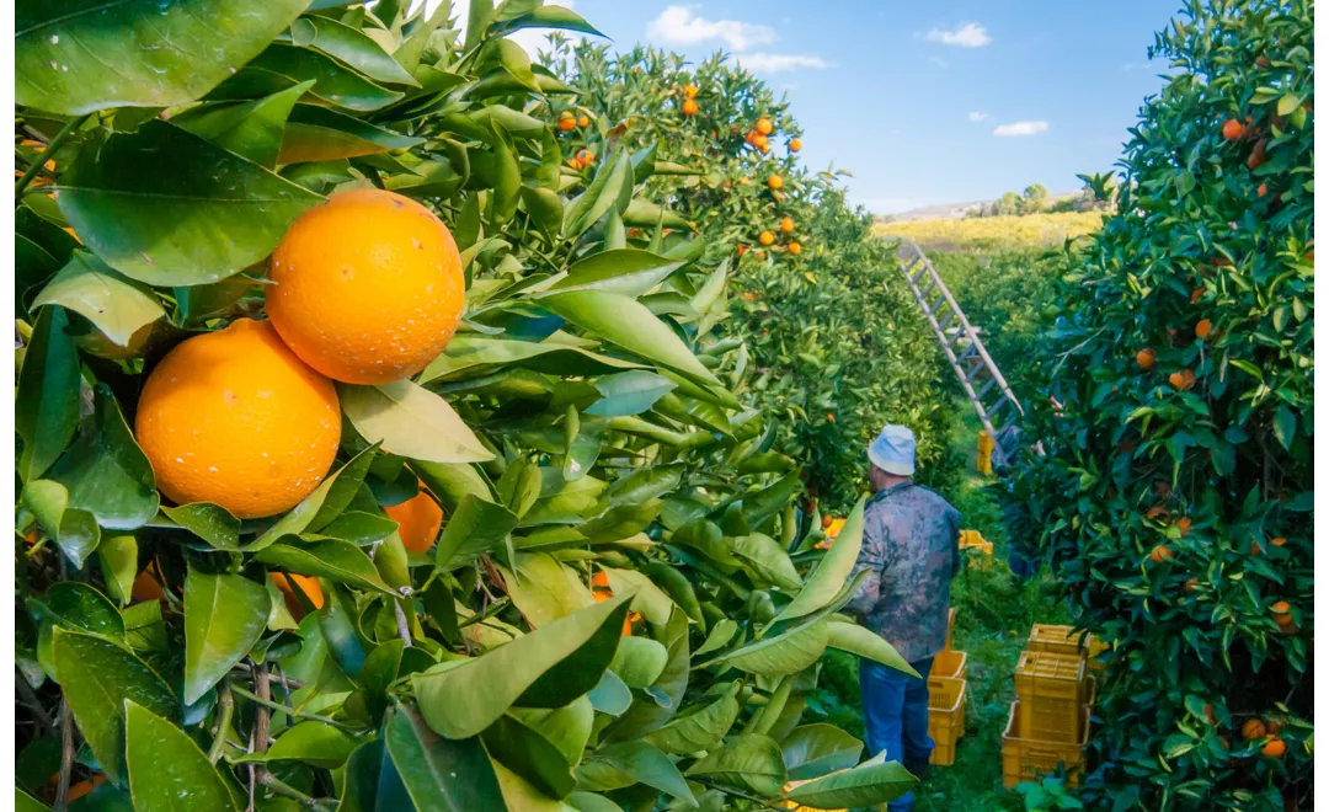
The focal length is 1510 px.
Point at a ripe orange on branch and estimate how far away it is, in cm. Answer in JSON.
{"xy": [238, 423], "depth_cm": 61.2}
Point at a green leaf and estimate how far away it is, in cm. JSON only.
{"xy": [177, 204], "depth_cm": 58.5}
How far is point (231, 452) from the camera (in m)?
0.61
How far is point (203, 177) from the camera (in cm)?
58.3
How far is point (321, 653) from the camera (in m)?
0.64
